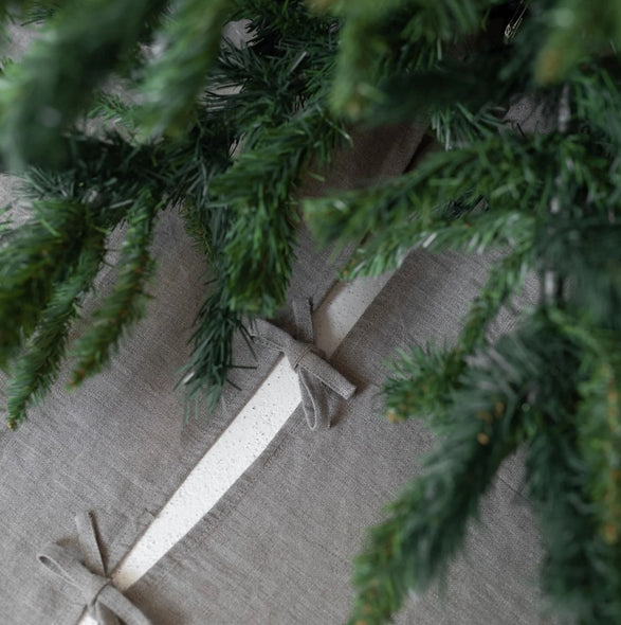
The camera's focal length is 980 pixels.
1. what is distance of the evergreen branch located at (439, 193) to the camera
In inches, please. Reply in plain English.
The evergreen branch located at (439, 193) lies at roughly 26.1 in from the camera.
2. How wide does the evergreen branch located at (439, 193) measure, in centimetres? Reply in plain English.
The real width of the evergreen branch located at (439, 193) is roughly 6.5 cm.
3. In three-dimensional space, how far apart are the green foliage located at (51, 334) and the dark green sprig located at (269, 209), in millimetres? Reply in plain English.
The green foliage located at (51, 334) and the dark green sprig located at (269, 209) are 220 mm apart.
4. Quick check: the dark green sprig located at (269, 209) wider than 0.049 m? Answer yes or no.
yes
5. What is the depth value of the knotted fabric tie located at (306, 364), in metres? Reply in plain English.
From the lens, the knotted fabric tie located at (306, 364) is about 0.944 m away.
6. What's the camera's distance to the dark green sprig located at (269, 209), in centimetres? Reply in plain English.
Looking through the camera, the dark green sprig located at (269, 209) is about 69.3 cm away.
